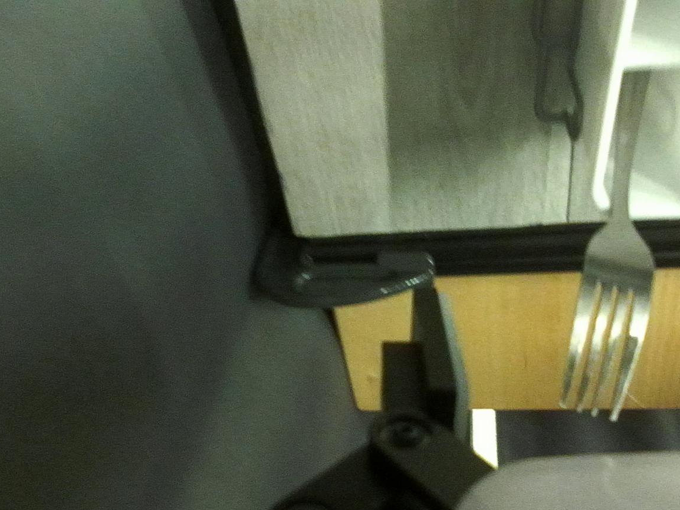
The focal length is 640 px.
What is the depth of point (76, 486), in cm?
20.3
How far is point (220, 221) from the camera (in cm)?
31.4
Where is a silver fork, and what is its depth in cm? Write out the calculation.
Location: (615, 292)
Edge pixels: (591, 239), (649, 249)
Span in pixels = √((649 - 591)² + (249 - 239)²) = 59 px
Physical span ≈ 1.8 cm
Depth = focal length × physical span / span in pixels = 640 × 1.8 / 59 = 19.5 cm
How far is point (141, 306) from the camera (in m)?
0.246
